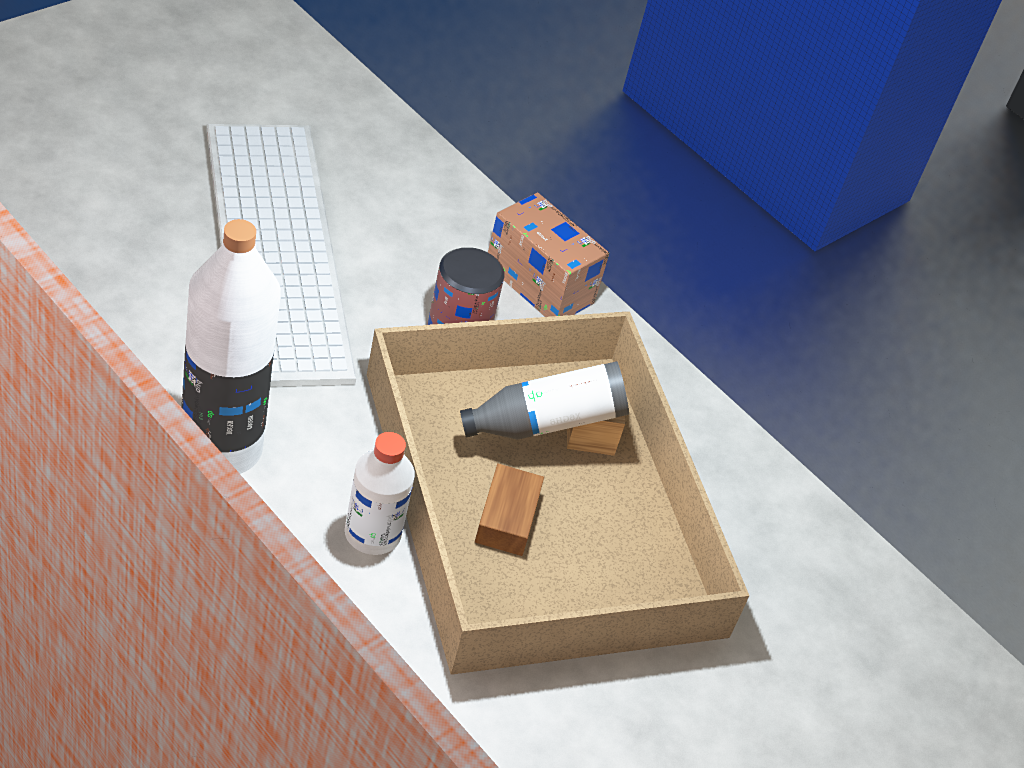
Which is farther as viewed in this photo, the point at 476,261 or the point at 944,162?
the point at 944,162

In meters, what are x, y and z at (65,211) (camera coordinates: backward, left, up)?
(-2.044, 0.525, 0.203)

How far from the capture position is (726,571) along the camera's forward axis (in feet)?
5.82

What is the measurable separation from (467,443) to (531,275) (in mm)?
252

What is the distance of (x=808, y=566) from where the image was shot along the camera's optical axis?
1.88m

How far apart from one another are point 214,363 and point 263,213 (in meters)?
0.42

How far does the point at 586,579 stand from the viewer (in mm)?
1810

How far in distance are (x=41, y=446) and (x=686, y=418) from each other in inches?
33.89

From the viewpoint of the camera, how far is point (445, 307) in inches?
76.70

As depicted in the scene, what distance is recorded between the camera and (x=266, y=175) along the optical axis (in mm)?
2128

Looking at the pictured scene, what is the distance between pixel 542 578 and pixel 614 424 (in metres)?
0.20

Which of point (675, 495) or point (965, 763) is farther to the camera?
point (675, 495)

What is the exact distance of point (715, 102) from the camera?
10.656ft

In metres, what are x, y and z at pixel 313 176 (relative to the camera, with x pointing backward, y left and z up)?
(-2.143, 0.245, 0.256)

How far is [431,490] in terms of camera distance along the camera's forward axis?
185.4cm

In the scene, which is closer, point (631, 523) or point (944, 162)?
point (631, 523)

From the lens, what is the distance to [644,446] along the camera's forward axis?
195.2 cm
